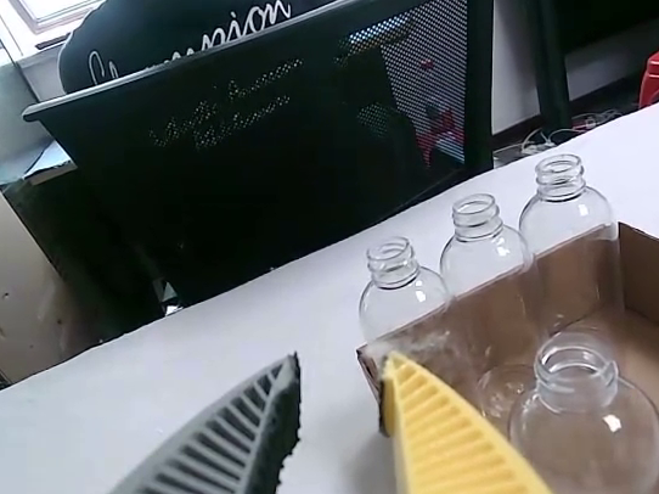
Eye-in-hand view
> What's the z-distance of the spot at [394, 234] from the camera? (Unit: inches) Format: JSON
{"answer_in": 18.7}
> Determine the additional camera distance of the spot at [457, 172] over the spot at [298, 492]. (Unit: inches) Format: JSON
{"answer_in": 16.9}
> I want to know how far the spot at [400, 228] is from the camera. (Unit: inches) Format: JSON
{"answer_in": 18.9}
> Which is farther from the spot the photo was taken from, the spot at [465, 276] or the spot at [305, 175]? Format: JSON
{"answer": "spot at [305, 175]"}
> How far off is the spot at [180, 407] from whoever took this picture? (Unit: inches) Format: JSON
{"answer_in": 14.5}
> How far is it from the spot at [394, 234] over to the spot at [400, 228]? (Unit: inches) Format: JSON
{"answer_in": 0.4}
